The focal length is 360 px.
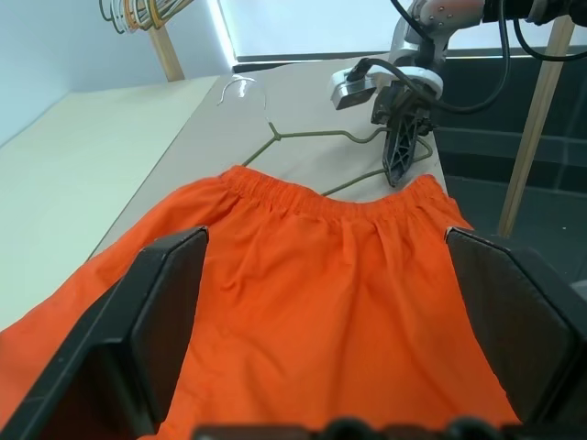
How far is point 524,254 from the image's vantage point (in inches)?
3.03

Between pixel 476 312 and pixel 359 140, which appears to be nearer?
pixel 476 312

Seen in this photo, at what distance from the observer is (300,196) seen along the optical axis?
0.38m

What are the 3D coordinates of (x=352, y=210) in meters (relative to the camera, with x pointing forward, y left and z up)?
(0.373, -0.059, 0.008)

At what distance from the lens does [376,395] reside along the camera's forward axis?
0.25 m

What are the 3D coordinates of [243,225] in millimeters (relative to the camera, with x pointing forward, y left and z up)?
(376, 53, -8)

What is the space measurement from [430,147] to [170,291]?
43.7 centimetres

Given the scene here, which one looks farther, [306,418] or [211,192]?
[211,192]

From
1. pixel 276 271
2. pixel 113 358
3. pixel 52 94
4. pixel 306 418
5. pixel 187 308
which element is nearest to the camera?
pixel 113 358

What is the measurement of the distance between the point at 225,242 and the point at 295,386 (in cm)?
16.0

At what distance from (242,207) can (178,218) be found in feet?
0.22

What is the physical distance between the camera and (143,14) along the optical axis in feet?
2.28

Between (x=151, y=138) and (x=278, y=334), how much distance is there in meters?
0.44

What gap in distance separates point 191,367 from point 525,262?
0.910ft

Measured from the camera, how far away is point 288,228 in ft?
1.20

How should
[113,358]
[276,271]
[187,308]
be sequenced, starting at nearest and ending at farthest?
[113,358]
[187,308]
[276,271]

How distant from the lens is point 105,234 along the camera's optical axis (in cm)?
44.5

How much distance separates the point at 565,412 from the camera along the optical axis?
0.208 ft

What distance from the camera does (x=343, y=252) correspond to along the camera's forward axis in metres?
0.34

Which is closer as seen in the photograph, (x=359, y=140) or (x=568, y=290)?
(x=568, y=290)

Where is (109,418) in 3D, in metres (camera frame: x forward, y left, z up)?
(0.062, 0.033, -0.035)

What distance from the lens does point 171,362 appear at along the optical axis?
0.07 meters
